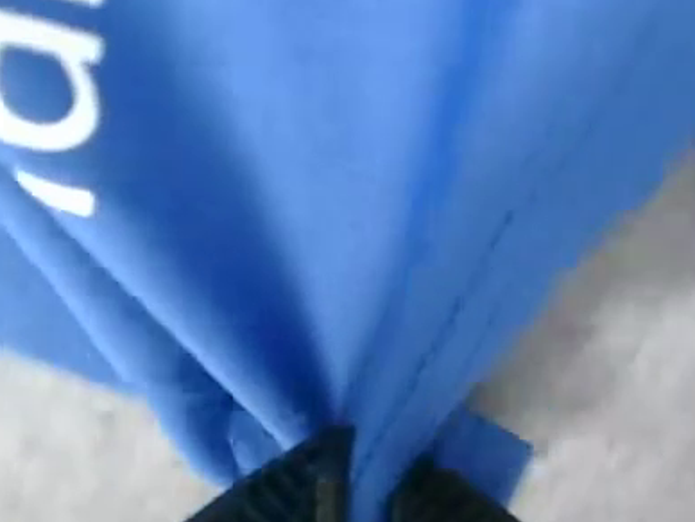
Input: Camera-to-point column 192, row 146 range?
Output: 0.120 meters
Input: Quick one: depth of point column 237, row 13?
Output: 0.105 meters
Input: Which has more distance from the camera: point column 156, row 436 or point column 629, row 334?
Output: Point column 156, row 436
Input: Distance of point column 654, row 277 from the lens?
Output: 0.126 meters
